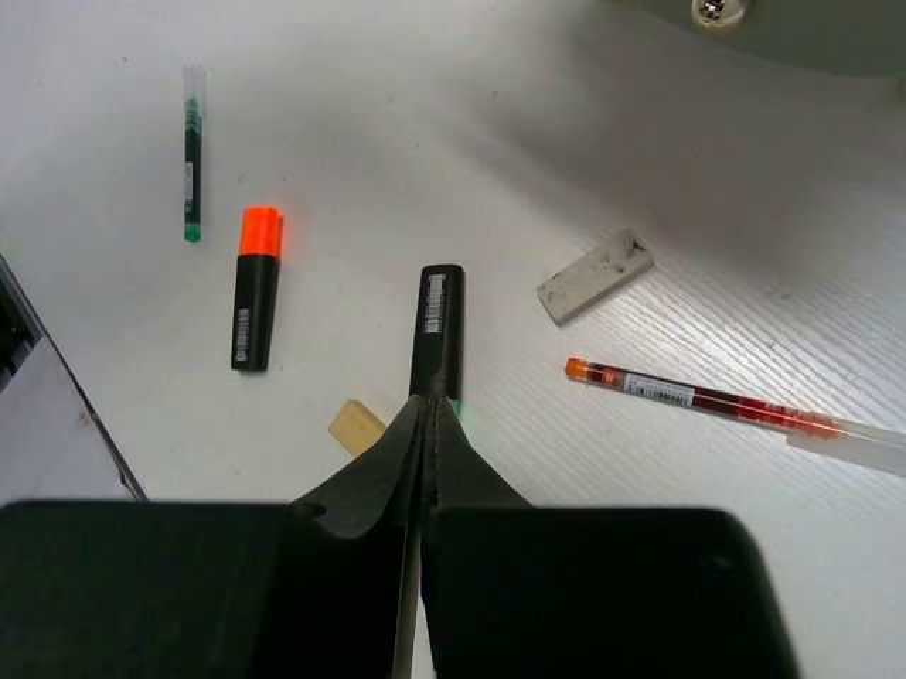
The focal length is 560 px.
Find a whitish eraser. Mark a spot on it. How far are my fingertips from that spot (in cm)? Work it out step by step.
Where the fingertips would meet: at (429, 409), depth ≈ 14.9 cm
Whitish eraser: at (615, 262), depth ≈ 26.1 cm
Ahead = object depth - fingertip depth = 26.1 - 14.9 = 11.2 cm
Right of the fingertips ≈ 8.3 cm
Down from the fingertips ≈ -5.7 cm
Distance = sqrt(ahead^2 + right^2 + down^2) = sqrt(11.2^2 + 8.3^2 + (-5.7)^2) = 15.1 cm
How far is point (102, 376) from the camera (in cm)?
41.1
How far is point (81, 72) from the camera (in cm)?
49.5
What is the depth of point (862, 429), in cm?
22.0
